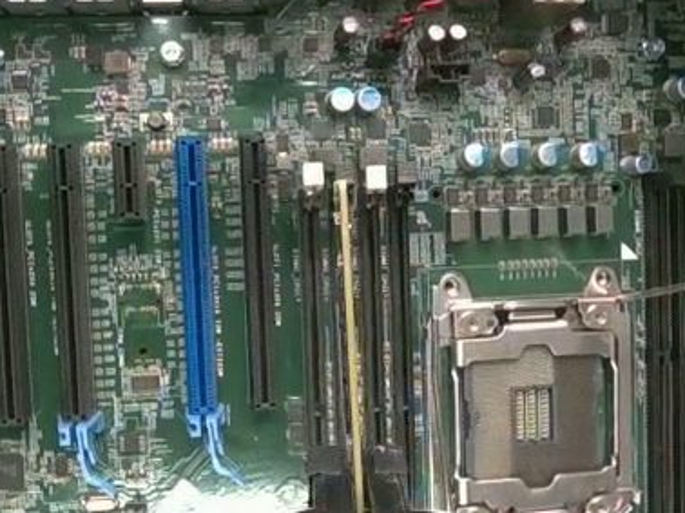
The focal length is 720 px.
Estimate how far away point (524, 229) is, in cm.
24.9
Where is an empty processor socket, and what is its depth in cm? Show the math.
Location: (537, 403)
Edge pixels: (454, 400), (634, 409)
Size in pixels = √((634 − 454)² + (409 − 400)²) = 180 px
True size ≈ 6.8 cm
Depth = focal length × true size / size in pixels = 720 × 6.8 / 180 = 27.2 cm
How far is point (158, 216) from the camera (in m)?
0.24
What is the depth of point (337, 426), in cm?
24.9
